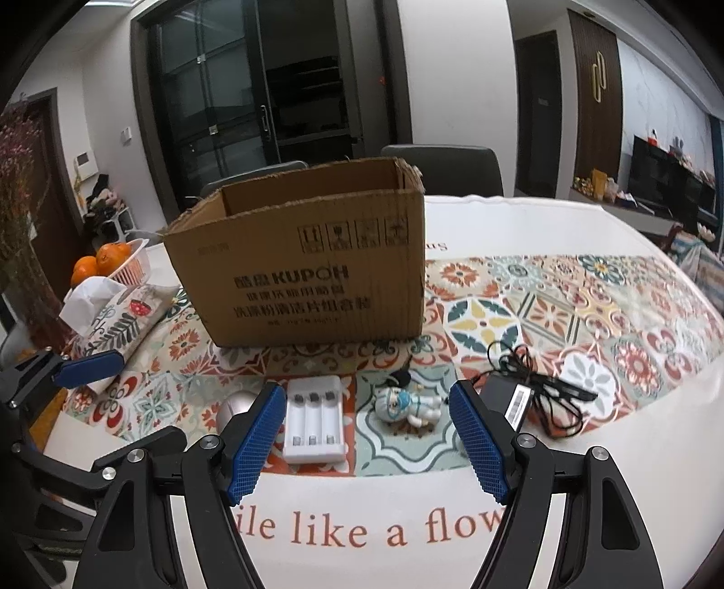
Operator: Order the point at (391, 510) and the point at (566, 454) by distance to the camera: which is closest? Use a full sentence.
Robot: Of the point at (391, 510) and the point at (566, 454), the camera is closer to the point at (566, 454).
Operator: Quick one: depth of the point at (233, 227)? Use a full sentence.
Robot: The photo places the point at (233, 227) at a depth of 190 millimetres.
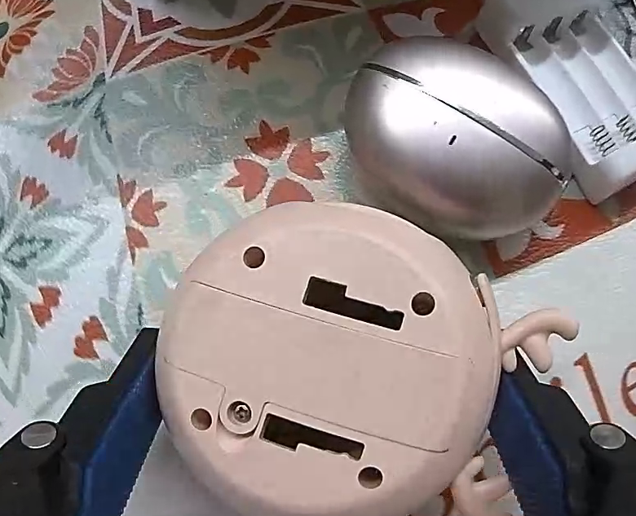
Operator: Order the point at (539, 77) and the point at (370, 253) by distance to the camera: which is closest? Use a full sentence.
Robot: Of the point at (539, 77) and the point at (370, 253), the camera is closer to the point at (370, 253).
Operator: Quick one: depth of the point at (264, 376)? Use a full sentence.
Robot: The photo places the point at (264, 376) at a depth of 88 millimetres.
